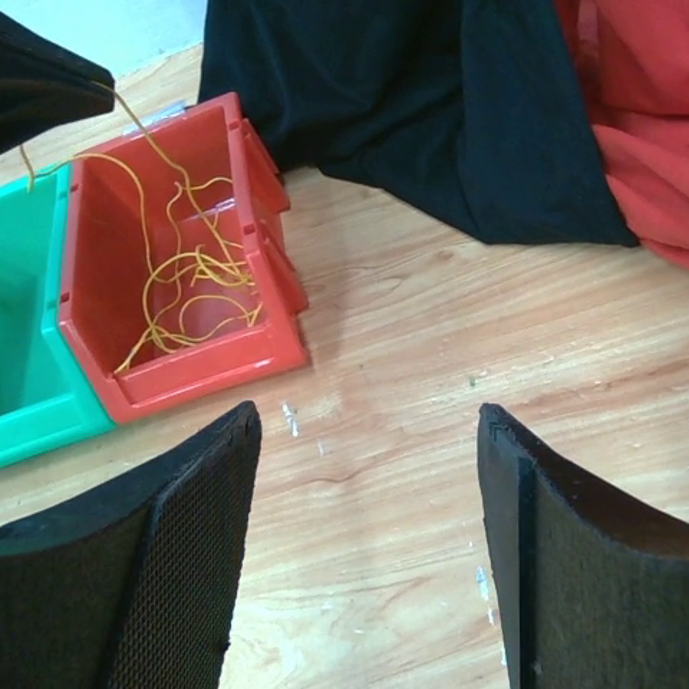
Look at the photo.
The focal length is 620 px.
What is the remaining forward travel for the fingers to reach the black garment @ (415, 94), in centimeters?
31.8
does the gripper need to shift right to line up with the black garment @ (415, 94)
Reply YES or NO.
YES.
